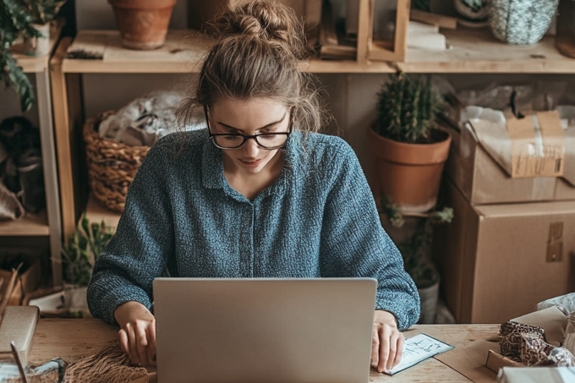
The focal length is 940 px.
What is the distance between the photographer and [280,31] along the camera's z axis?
1.96m

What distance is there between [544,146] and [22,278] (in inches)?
66.7

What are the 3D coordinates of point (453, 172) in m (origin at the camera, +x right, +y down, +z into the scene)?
(0.54, -0.06, 3.08)

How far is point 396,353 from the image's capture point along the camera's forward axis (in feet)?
5.49

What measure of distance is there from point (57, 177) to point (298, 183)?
1.16 m

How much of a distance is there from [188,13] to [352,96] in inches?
24.2

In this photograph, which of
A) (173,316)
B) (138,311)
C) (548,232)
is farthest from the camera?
(548,232)

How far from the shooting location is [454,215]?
3076mm

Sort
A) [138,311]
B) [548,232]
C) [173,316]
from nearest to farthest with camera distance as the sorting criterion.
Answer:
1. [173,316]
2. [138,311]
3. [548,232]

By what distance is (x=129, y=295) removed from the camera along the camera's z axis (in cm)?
186

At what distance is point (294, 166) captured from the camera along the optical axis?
78.5 inches

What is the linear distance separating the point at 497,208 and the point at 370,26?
0.67m

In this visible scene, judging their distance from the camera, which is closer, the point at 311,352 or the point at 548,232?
the point at 311,352

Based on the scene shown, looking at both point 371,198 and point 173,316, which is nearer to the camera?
point 173,316

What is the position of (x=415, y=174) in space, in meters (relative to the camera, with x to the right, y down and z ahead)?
(0.40, -0.05, 2.97)

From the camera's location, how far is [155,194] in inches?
79.2

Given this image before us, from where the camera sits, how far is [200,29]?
10.0 ft

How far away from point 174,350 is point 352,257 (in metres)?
0.60

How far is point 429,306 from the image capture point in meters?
3.15

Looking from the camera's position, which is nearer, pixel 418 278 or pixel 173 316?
pixel 173 316

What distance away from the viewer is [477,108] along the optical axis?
9.70 feet

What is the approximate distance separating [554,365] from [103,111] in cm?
201

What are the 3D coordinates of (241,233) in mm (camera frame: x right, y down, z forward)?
(-99, 91, 2021)
